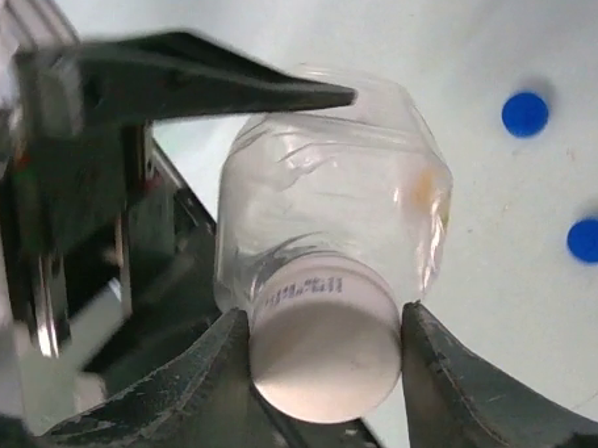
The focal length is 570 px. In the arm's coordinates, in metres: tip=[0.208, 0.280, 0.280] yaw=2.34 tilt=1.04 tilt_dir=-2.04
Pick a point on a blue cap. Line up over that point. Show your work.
Blue cap: at (525, 113)
Spot straight below the gripper: (326, 314)
Gap right in the image ≈ 0.004 m
Gap up in the image ≈ 0.122 m
Image right, in the arm's axes = (cos(yaw), sin(yaw)) = (cos(2.34), sin(2.34)) = (-0.696, 0.718)
Image up, in the arm's axes = (-sin(yaw), cos(yaw)) = (-0.718, -0.696)
Move = gap right × image right + gap up × image up = 0.004 × (-0.696, 0.718) + 0.122 × (-0.718, -0.696) = (-0.090, -0.082) m
Goal = tip + move = (0.208, 0.280) + (-0.090, -0.082) = (0.118, 0.198) m
Length of the move = √((-0.090)² + (-0.082)²) = 0.122 m
Lined up before moving (within 0.02 m)? 0.122 ≥ 0.02, so no
